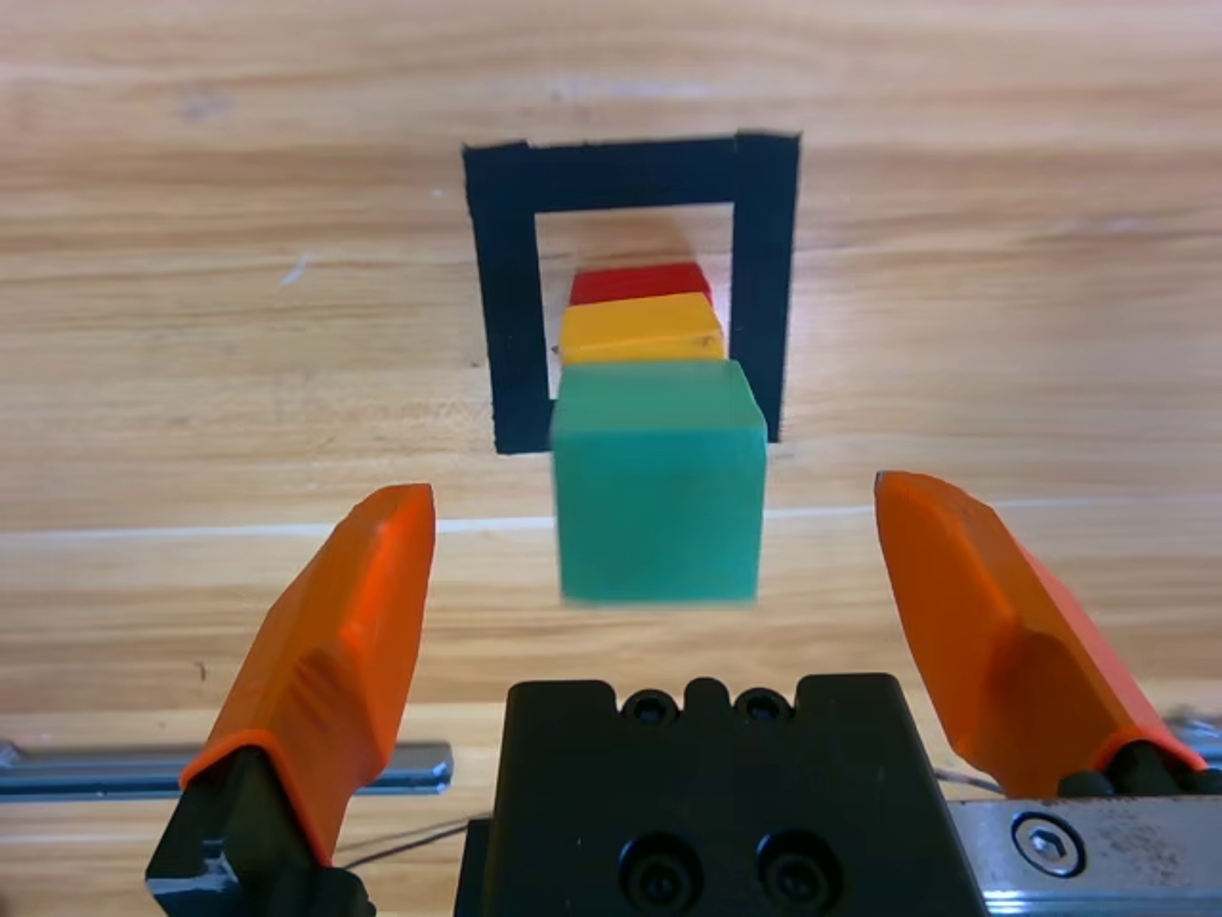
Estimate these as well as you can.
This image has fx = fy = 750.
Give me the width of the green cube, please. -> 4.0 cm
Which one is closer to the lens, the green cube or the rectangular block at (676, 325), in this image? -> the green cube
